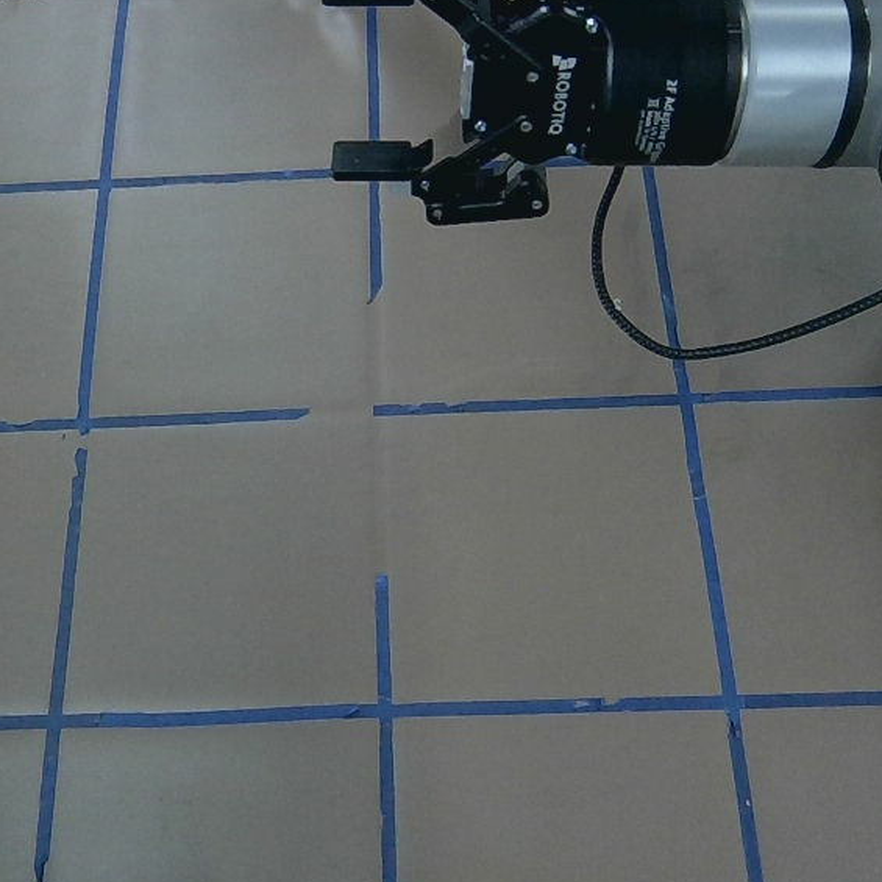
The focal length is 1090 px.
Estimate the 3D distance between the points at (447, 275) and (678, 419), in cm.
22.8
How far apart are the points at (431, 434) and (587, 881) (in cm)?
34.3
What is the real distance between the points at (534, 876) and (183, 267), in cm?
56.1
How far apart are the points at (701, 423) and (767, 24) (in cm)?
46.6
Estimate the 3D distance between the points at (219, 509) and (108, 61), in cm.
47.6
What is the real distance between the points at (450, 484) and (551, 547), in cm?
9.2
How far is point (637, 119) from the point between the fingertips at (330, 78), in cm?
13.5
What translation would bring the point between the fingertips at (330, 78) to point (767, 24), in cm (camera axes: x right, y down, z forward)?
17.8, -0.8, -4.5
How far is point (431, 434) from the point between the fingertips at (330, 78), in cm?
42.4
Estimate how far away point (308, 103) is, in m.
1.021
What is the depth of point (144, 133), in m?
1.011
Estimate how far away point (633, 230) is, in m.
0.943
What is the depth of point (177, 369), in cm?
90.9
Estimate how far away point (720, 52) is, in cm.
44.1
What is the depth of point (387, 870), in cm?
73.9
